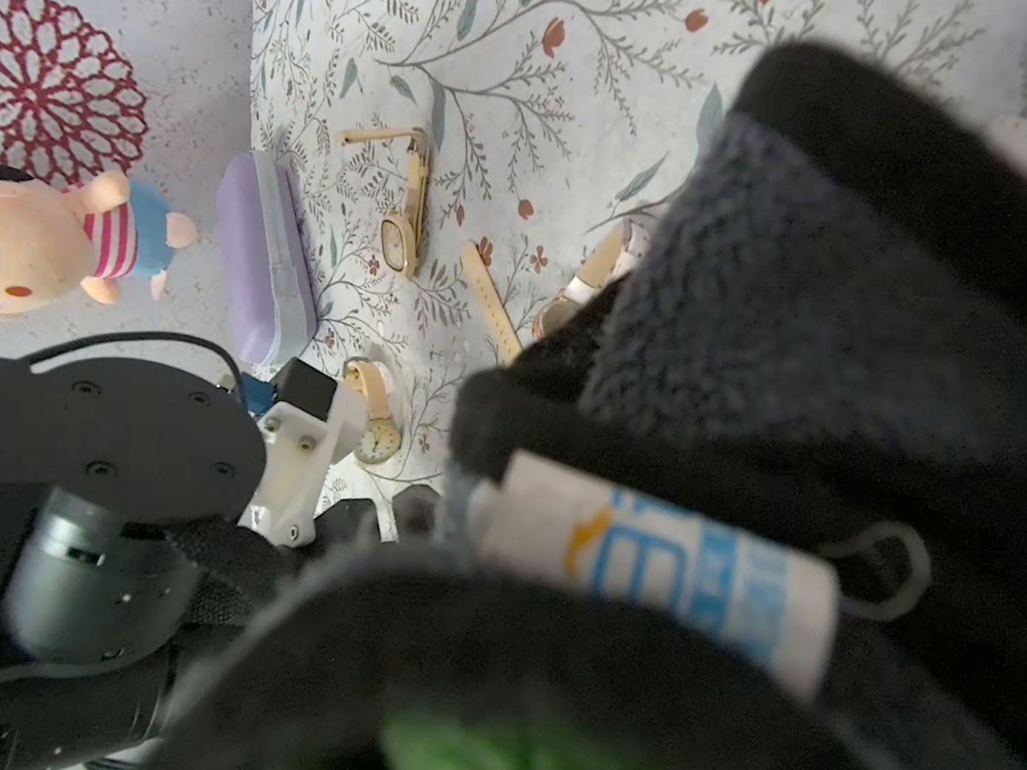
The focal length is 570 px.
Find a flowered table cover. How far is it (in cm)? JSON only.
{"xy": [554, 20], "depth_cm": 27.1}
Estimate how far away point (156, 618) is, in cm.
16.4
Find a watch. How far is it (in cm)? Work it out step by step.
Location: (383, 437)
Edges: (365, 359), (380, 461)
Apparent span = √((380 − 365)² + (461 − 359)²) = 103 px
Actual span ≈ 6.7 cm
Distance from the camera = focal length × actual span ÷ apparent span = 570 × 6.7 ÷ 103 = 37.1 cm
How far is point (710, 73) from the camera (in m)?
0.215
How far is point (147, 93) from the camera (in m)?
0.572
